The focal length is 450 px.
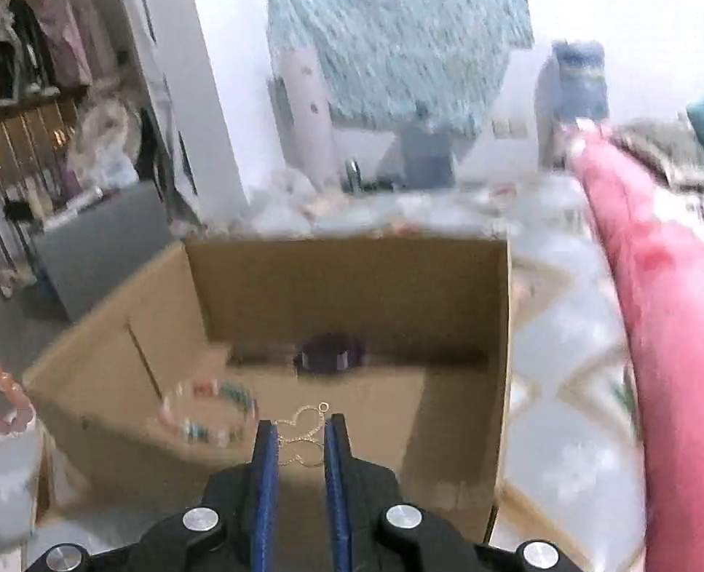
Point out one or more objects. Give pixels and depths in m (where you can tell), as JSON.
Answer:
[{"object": "thin gold chain", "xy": [302, 425]}, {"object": "dark purple bracelet", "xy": [331, 354]}, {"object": "multicoloured bead bracelet", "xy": [204, 419]}, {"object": "patterned bench", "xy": [558, 354], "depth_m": 0.332}]

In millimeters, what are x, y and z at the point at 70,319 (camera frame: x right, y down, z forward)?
(-1120, 118, 1533)

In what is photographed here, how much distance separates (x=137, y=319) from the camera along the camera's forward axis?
352 millimetres

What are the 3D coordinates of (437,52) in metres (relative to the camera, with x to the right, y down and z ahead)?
(0.444, -1.149, 1.973)

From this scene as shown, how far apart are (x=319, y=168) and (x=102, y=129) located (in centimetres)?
113.4

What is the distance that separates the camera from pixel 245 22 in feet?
6.267

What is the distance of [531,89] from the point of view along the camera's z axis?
1.926m

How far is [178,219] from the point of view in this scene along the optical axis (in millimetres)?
2158

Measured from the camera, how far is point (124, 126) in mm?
1888

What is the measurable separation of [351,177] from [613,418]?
2.175 m

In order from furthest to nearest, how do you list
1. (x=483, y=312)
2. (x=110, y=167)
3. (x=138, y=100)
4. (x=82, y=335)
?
1. (x=138, y=100)
2. (x=110, y=167)
3. (x=483, y=312)
4. (x=82, y=335)

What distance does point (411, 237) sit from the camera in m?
0.336

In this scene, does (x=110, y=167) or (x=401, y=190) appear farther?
(x=401, y=190)

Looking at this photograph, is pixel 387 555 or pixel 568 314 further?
pixel 568 314

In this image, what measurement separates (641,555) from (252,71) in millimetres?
2290

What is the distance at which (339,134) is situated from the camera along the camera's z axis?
7.606ft

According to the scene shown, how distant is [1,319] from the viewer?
1.702 m

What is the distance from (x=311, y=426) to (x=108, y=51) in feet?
8.890
